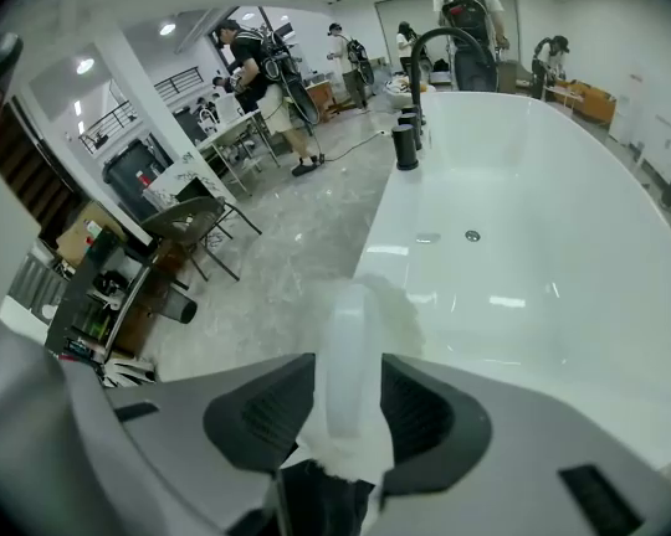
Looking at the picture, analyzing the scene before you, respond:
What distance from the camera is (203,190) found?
1.415 metres

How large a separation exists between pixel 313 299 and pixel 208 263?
1.194 m

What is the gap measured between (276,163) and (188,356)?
7.618 feet

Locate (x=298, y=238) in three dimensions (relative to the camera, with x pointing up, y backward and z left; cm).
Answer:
(19.4, -124.0, 24.6)

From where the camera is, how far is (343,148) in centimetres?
194.2

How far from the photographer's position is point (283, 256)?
1192 mm

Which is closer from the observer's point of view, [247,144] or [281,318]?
[281,318]

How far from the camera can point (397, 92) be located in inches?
84.65

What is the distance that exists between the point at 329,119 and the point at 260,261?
3428 mm

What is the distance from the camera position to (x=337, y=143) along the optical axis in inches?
83.48

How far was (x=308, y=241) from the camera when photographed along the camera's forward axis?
1193 mm

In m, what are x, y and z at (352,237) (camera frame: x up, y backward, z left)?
(0.177, -1.080, -0.097)

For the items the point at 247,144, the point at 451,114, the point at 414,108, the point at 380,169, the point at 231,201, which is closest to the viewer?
the point at 414,108

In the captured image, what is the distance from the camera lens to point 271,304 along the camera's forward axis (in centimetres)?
100.6

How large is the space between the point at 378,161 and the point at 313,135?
1.836 m

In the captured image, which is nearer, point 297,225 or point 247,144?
point 297,225

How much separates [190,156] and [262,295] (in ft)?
4.462

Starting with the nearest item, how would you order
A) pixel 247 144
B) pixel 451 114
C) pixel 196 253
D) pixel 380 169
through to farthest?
pixel 451 114 < pixel 380 169 < pixel 196 253 < pixel 247 144

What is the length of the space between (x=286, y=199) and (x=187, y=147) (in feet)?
4.194

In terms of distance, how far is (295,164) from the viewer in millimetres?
2113

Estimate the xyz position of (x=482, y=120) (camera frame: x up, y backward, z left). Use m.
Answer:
(0.809, -0.689, -0.795)

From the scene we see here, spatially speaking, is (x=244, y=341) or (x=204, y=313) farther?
(x=204, y=313)

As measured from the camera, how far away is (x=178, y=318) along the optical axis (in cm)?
115.1
